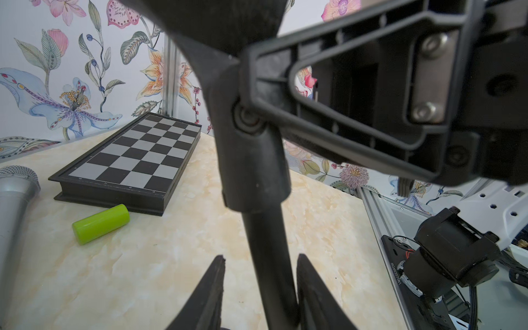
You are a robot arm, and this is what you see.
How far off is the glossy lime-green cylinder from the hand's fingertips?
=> I'd put it at 27.1 cm.
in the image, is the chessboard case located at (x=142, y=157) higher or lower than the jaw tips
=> In the image, the chessboard case located at (x=142, y=157) appears higher than the jaw tips.
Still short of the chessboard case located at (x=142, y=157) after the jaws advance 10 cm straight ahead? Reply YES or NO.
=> YES
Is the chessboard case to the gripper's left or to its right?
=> left
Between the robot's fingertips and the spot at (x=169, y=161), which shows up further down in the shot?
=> The robot's fingertips are further down in the shot.
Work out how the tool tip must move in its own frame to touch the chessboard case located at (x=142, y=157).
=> It's 23.8 cm to the left, 7.3 cm down and 27.0 cm forward in the gripper's frame.
